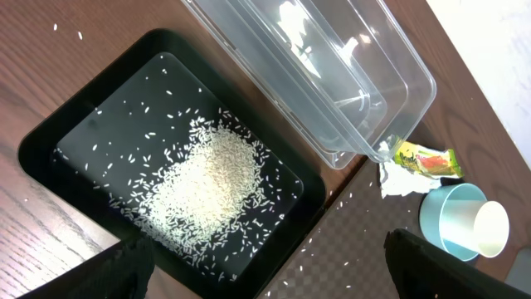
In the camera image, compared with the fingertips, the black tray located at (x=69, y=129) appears higher.
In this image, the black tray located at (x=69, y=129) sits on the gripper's left.
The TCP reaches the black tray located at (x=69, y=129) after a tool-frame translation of 19.8 cm left, 2.8 cm down and 17.8 cm forward.
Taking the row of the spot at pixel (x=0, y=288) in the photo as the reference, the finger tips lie above it.
